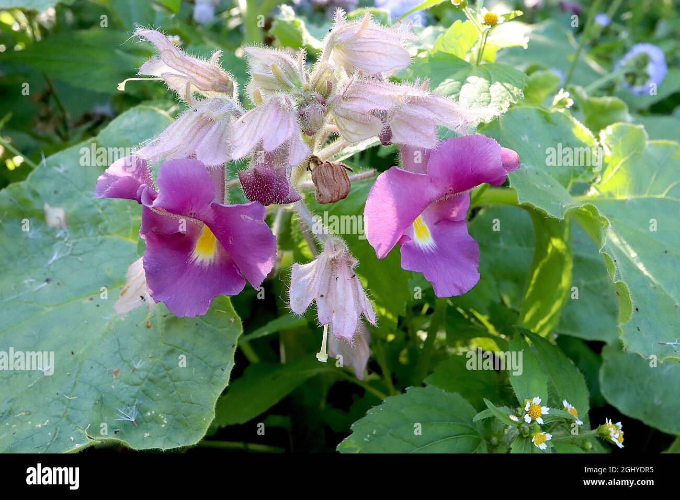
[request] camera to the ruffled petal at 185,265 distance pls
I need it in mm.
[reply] 279 millimetres
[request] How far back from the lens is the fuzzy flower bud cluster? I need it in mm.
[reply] 284 millimetres
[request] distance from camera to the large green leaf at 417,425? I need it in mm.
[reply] 312 millimetres
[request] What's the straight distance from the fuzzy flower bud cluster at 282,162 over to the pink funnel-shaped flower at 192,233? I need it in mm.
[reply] 34 millimetres
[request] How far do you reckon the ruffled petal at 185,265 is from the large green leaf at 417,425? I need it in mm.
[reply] 93 millimetres
